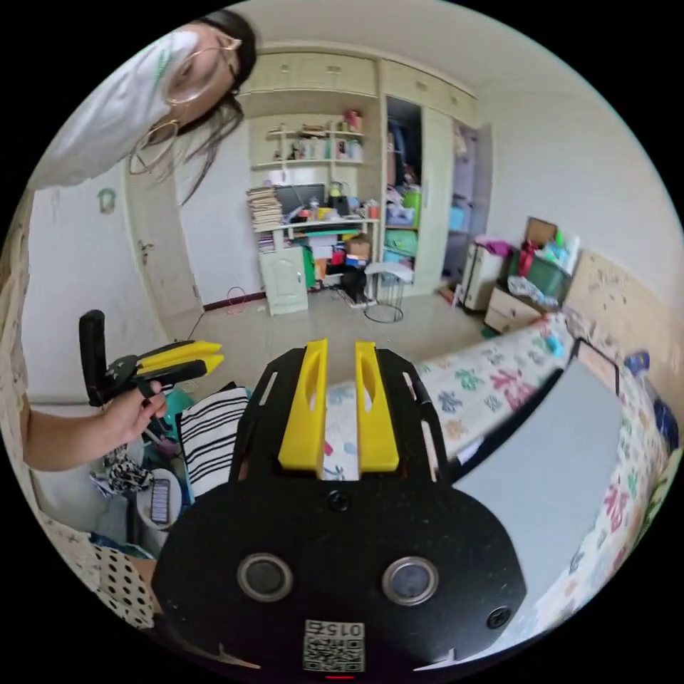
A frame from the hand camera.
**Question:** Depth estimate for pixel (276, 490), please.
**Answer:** approximately 1.8 inches

